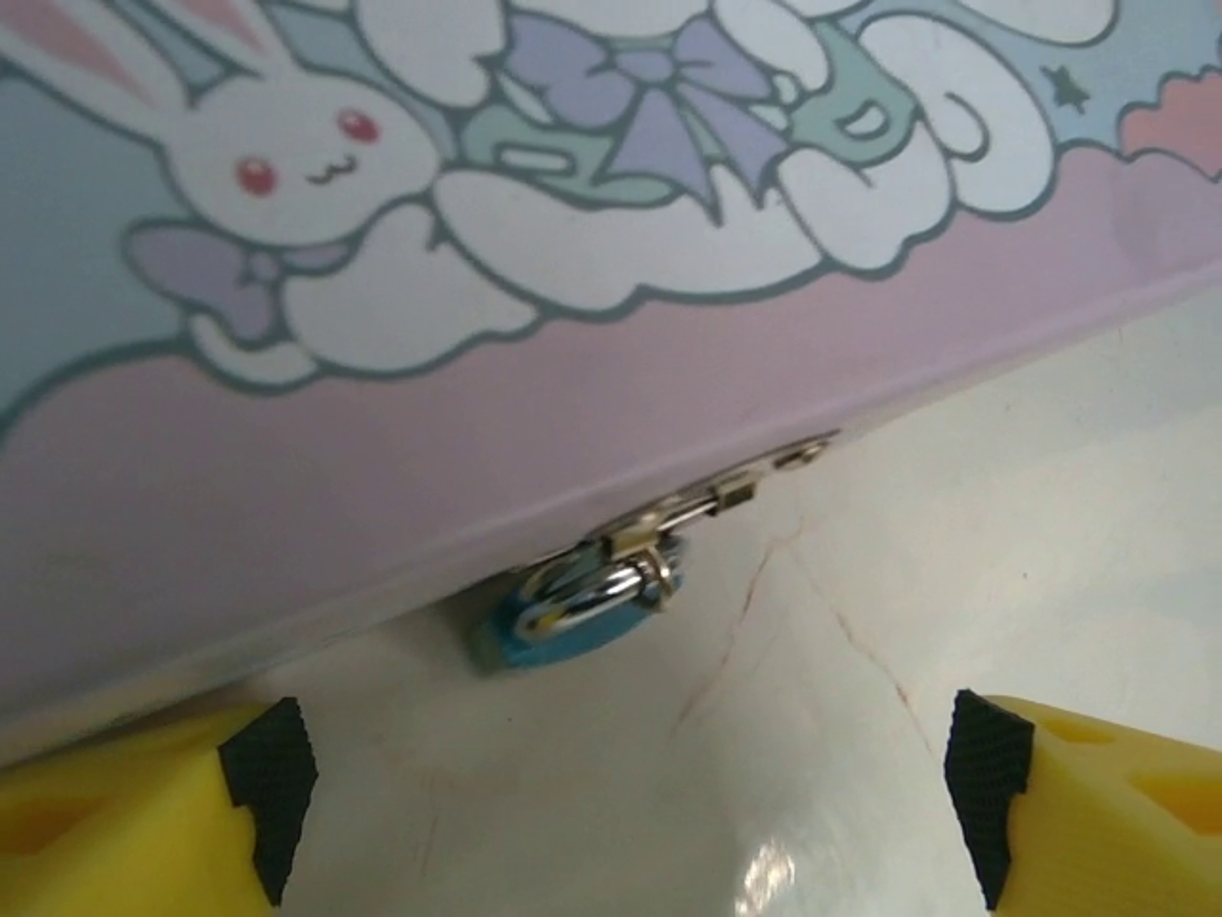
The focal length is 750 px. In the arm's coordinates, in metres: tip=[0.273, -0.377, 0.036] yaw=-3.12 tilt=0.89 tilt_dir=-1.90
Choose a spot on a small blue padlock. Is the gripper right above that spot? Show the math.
Small blue padlock: at (573, 608)
Where the gripper would land: (573, 739)
Gap right in the image ≈ -0.005 m
Gap up in the image ≈ 0.017 m
Image right, in the arm's axes = (cos(yaw), sin(yaw)) = (cos(-3.12), sin(-3.12)) = (-1.000, -0.022)
Image up, in the arm's axes = (-sin(yaw), cos(yaw)) = (0.022, -1.000)
Move = gap right × image right + gap up × image up = -0.005 × (-1.000, -0.022) + 0.017 × (0.022, -1.000) = (0.005, -0.017) m
Target = tip + move = (0.273, -0.377) + (0.005, -0.017) = (0.278, -0.394) m
Distance to move = √(0.005² + (-0.017)²) = 0.018 m
Lined up (within 0.02 m)? 0.018 < 0.02, so yes
